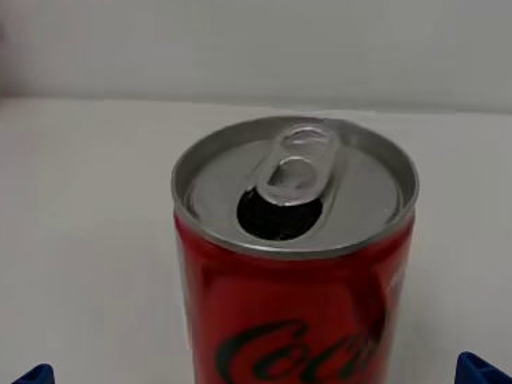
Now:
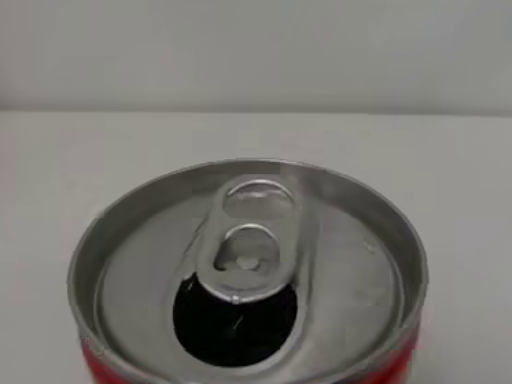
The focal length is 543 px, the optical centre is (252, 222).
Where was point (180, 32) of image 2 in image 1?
[197, 31]
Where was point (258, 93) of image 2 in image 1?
[264, 88]
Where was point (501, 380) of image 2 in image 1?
[447, 317]
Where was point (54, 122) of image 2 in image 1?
[83, 108]
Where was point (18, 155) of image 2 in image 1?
[52, 133]
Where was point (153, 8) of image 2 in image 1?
[174, 10]
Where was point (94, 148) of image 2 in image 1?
[117, 130]
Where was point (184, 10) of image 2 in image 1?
[201, 12]
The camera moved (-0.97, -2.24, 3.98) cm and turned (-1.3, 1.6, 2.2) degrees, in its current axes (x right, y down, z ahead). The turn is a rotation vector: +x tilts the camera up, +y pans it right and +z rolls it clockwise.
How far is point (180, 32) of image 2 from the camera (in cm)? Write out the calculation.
Same point in image 1: (197, 31)
Lens distortion: small
With the camera's turn undone = (197, 31) rotated by (1.3, -1.6, -2.2) degrees = (173, 19)
Shift in y = 19 - 32 = -13 px
Pixels from centre = 19 - 222 = -203 px
Depth = (focal length · move down - pixels from centre · move ahead) / shift = (543 · (-2.24) - (-203) · 3.98) / (-13) = (-1216.32 - (-807.94)) / (-13) = -408.38 / (-13) = 31.4 cm
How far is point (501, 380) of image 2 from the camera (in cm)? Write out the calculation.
Same point in image 1: (447, 317)
Lens distortion: small
With the camera's turn undone = (447, 317) rotated by (1.3, -1.6, -2.2) degrees = (433, 296)
Shift in y = 296 - 380 = -84 px
Pixels from centre = 296 - 222 = 74 px
Depth = (focal length · move down - pixels from centre · move ahead) / shift = (543 · (-2.24) - 74 · 3.98) / (-84) = (-1216.32 - 294.52) / (-84) = -1510.84 / (-84) = 18.0 cm
